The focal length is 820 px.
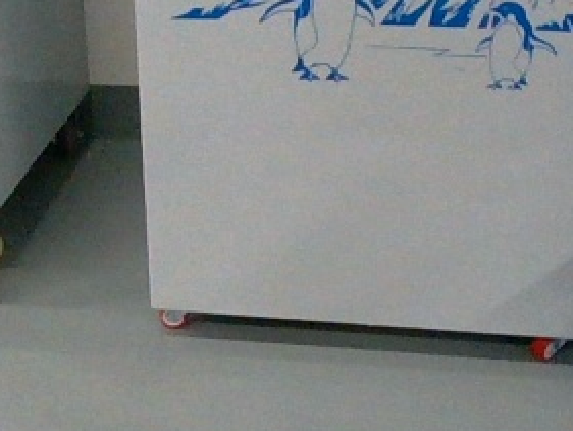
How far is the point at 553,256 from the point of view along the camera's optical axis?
843mm

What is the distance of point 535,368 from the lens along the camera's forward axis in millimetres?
910

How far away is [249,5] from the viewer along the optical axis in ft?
2.42

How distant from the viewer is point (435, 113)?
77.1 centimetres

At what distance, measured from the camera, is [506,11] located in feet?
2.39

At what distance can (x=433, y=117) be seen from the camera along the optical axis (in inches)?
30.41

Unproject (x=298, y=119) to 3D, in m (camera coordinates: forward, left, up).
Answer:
(0.781, -0.011, 0.090)

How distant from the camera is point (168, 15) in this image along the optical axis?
74.6cm

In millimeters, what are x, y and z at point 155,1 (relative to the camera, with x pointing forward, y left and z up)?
(741, 118, 192)

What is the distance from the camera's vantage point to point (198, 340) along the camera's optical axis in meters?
0.92

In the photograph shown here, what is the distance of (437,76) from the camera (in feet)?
2.48

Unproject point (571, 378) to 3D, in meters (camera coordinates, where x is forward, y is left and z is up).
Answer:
(0.902, -0.314, -0.181)
